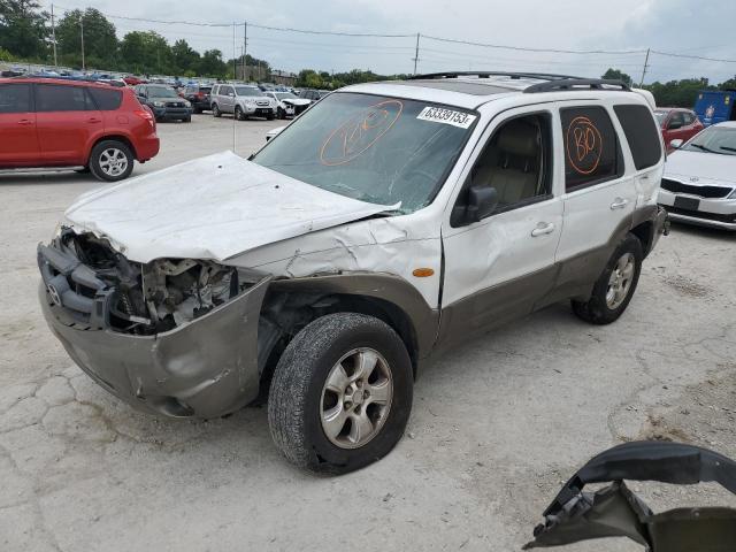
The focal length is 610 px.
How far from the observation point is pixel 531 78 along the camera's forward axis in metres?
4.91

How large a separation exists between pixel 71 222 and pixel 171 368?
44.3 inches

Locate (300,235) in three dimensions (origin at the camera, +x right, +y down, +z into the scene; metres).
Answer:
(-0.31, -0.19, 2.80)

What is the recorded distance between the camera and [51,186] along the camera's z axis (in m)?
10.1

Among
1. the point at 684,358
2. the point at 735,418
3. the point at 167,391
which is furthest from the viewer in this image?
the point at 684,358

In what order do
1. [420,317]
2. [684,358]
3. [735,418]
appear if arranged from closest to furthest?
[420,317]
[735,418]
[684,358]

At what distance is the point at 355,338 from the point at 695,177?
25.2 ft

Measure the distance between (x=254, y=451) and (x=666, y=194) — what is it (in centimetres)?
771

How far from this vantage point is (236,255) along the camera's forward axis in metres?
2.61

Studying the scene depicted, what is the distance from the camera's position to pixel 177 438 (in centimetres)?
331

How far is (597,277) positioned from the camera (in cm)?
471

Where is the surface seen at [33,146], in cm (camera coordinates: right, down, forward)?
(-545, -211, 988)

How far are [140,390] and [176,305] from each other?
398 mm

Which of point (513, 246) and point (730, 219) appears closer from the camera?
point (513, 246)

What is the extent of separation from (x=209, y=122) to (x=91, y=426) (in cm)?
2383

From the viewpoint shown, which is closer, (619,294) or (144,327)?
(144,327)

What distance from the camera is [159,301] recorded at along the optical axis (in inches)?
105

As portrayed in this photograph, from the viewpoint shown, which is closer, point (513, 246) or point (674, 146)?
point (513, 246)

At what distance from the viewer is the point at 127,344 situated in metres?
2.56

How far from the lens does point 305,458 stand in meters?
2.85

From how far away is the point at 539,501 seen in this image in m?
2.96

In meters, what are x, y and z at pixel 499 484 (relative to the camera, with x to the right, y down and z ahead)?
(0.67, 1.06, 3.07)

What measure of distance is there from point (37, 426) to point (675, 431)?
370 cm
